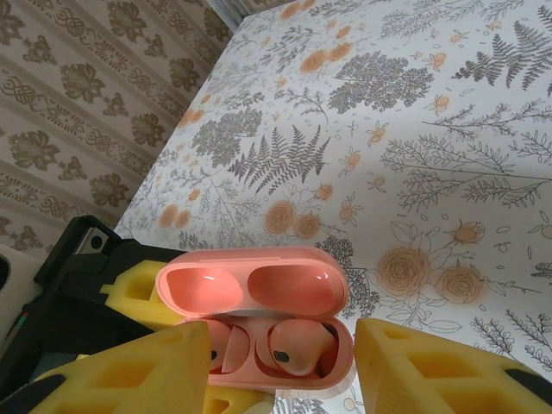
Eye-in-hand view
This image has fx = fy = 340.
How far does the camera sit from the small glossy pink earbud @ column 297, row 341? 9.1 centimetres.
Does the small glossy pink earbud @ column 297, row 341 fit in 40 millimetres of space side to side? Yes.
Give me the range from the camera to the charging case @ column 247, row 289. 10.0 centimetres.
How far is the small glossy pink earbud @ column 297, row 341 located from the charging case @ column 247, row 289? 2.1 centimetres.
